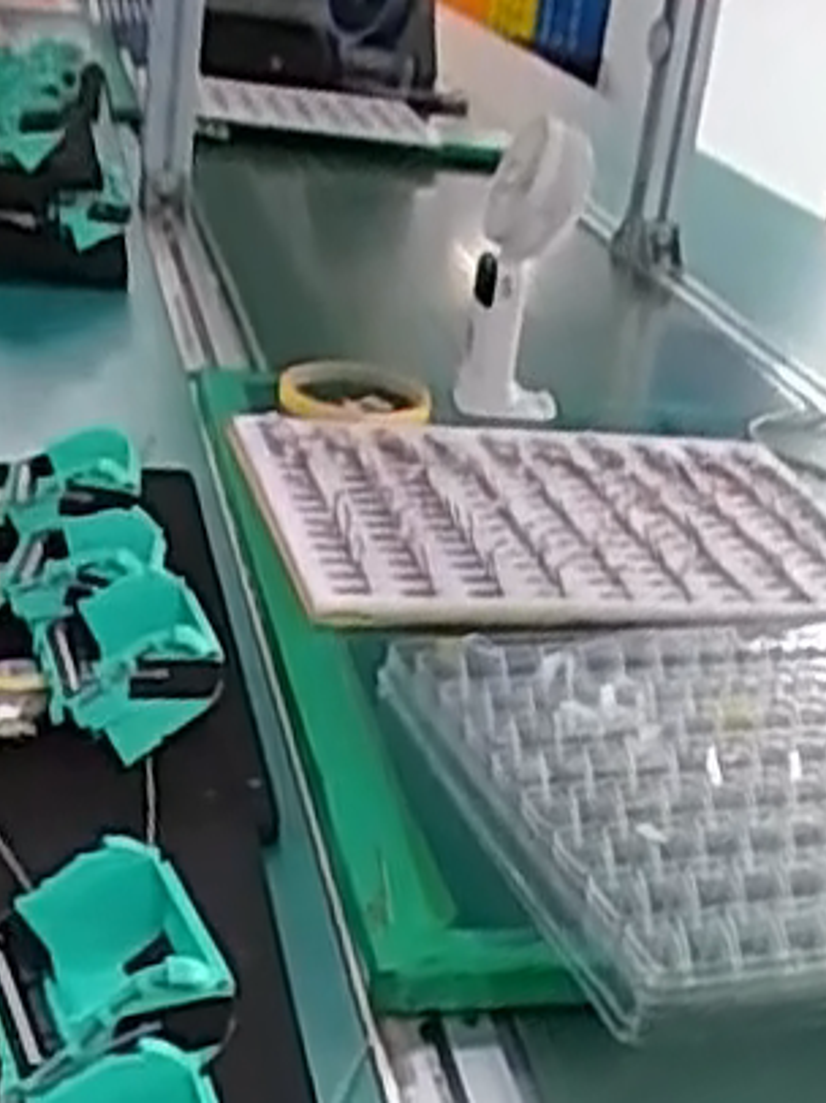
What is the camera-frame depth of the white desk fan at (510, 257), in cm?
109.0
